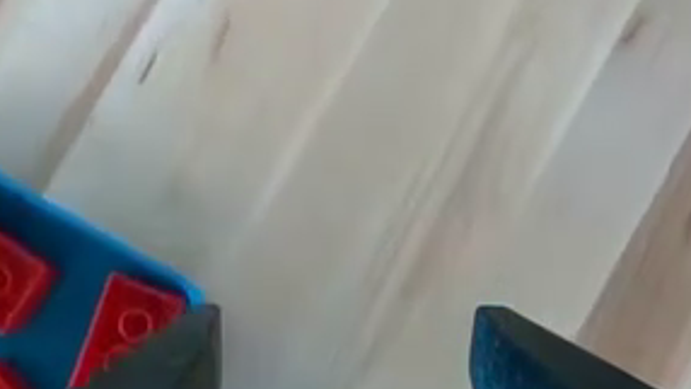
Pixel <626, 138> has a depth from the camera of 33.2 cm.
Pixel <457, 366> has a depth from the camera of 32.2 cm.
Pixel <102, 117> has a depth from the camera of 33.5 cm.
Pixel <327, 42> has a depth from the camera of 33.7 cm.
